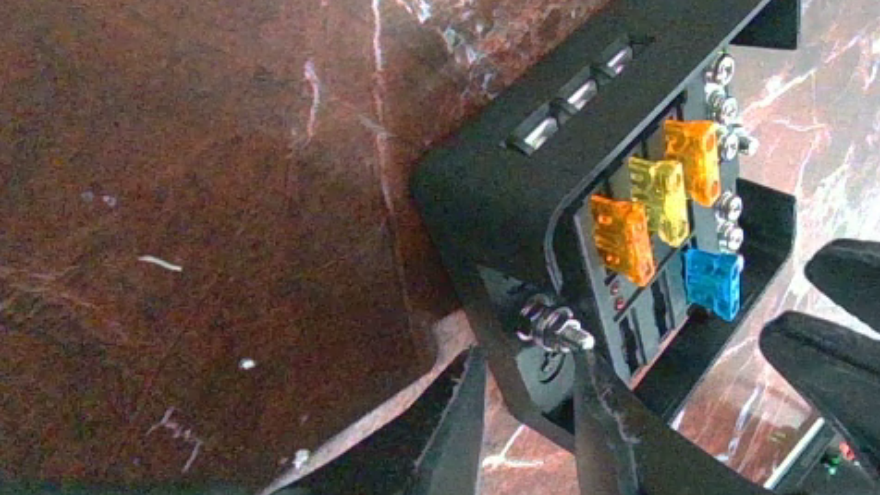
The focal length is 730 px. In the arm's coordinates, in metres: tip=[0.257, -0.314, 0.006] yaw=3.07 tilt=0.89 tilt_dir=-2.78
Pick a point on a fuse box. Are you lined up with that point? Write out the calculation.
Fuse box: at (492, 185)
Where the gripper would land if lowered straight down: (501, 356)
Error right in the image ≈ -0.008 m
Error up in the image ≈ 0.044 m
Image right, in the arm's axes = (cos(yaw), sin(yaw)) = (cos(3.07), sin(3.07)) = (-0.997, 0.072)
Image up, in the arm's axes = (-sin(yaw), cos(yaw)) = (-0.072, -0.997)
Move = error right × image right + error up × image up = -0.008 × (-0.997, 0.072) + 0.044 × (-0.072, -0.997) = (0.005, -0.044) m
New position = tip + move = (0.257, -0.314) + (0.005, -0.044) = (0.262, -0.358) m
Distance to move = √(0.005² + (-0.044)²) = 0.044 m
Lined up (within 0.02 m)? 0.044 ≥ 0.02, so no
